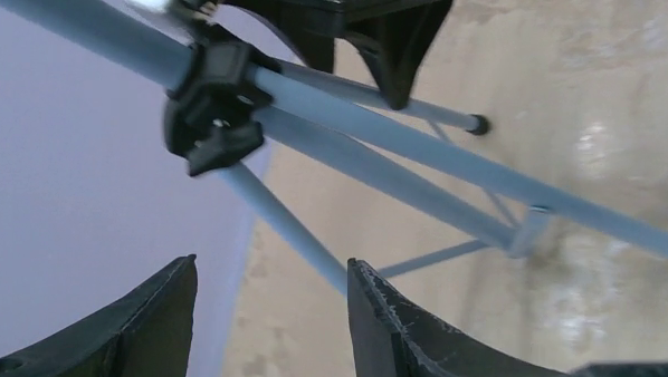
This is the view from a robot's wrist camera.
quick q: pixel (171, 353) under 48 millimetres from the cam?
No

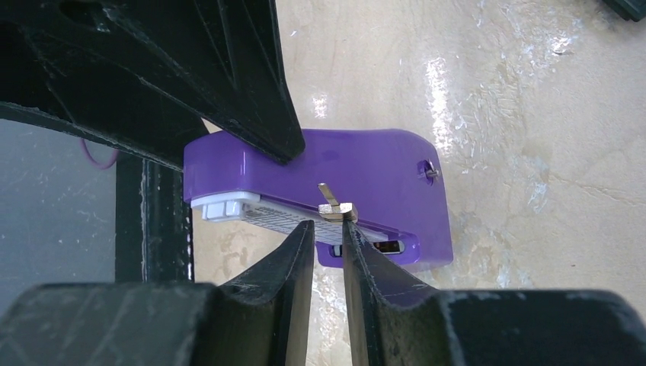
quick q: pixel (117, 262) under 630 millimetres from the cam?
Yes

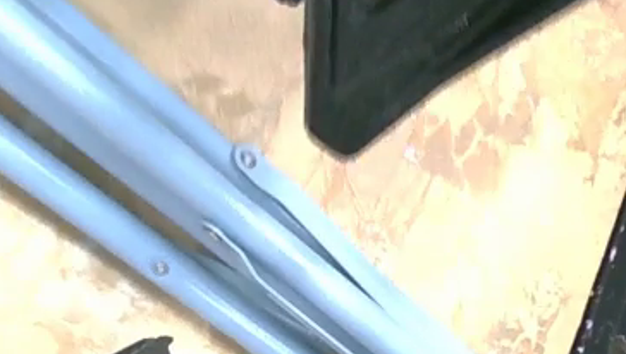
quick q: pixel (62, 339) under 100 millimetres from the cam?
No

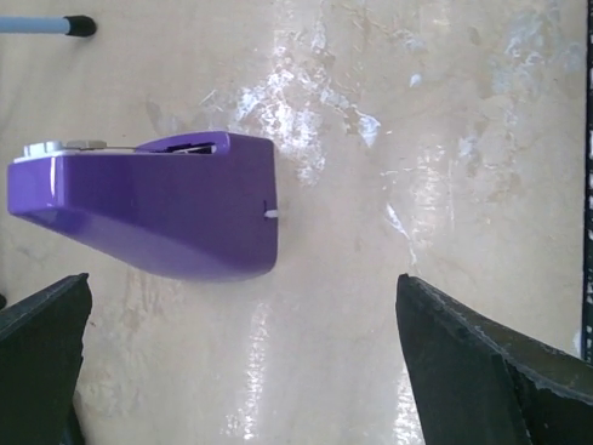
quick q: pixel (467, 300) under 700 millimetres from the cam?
Yes

